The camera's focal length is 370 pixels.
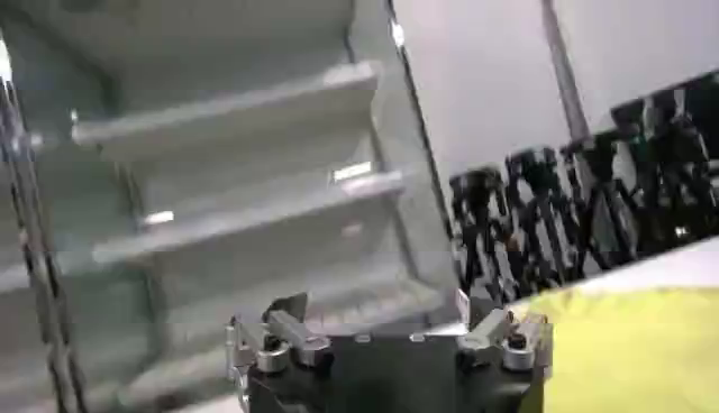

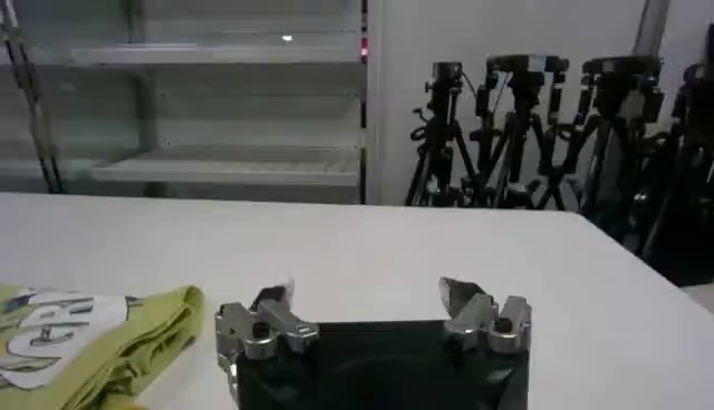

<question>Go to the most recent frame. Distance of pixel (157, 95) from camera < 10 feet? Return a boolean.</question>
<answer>true</answer>
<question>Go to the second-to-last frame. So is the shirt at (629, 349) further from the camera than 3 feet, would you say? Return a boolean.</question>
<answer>false</answer>
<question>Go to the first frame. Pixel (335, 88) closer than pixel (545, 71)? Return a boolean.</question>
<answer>true</answer>
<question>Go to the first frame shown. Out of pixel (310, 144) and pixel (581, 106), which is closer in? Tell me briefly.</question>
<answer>It's pixel (310, 144).</answer>
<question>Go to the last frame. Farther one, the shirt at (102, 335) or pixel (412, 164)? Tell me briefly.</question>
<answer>The more distant is pixel (412, 164).</answer>
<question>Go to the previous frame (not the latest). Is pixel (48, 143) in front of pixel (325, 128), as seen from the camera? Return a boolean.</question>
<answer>true</answer>
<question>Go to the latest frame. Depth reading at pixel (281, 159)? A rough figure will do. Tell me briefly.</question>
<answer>Maybe 4 feet.</answer>
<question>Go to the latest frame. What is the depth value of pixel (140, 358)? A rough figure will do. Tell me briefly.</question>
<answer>About 1 foot from the camera.</answer>
